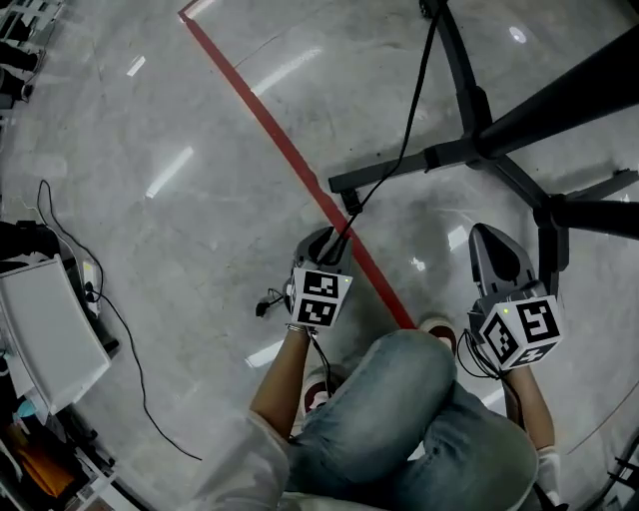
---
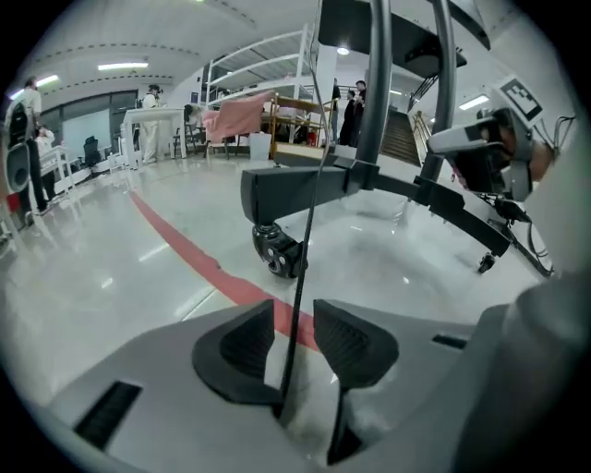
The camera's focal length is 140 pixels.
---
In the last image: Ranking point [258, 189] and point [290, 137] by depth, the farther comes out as point [290, 137].
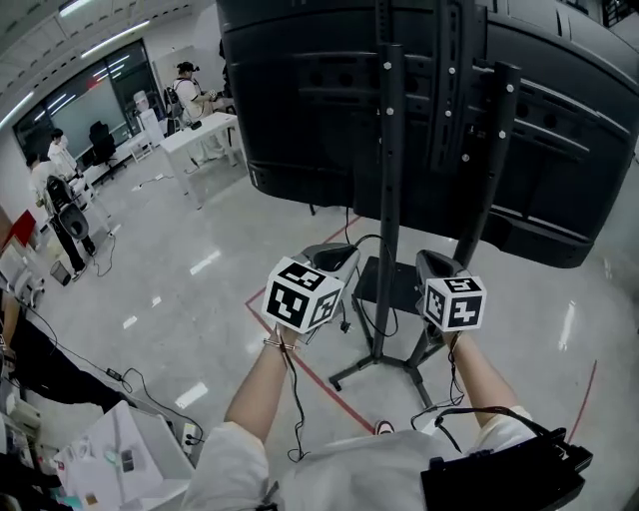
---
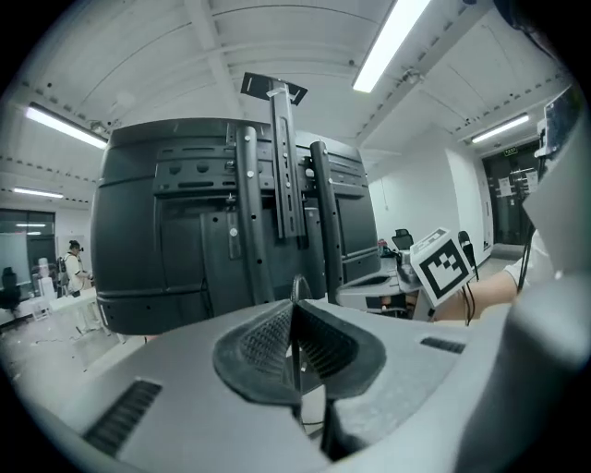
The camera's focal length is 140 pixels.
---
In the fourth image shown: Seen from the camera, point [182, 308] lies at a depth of 27 centimetres.
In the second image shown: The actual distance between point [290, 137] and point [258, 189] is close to 191 centimetres.
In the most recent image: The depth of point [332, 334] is 7 centimetres.
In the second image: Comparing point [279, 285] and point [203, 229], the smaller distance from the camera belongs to point [279, 285].
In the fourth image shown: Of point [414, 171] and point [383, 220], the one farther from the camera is point [383, 220].
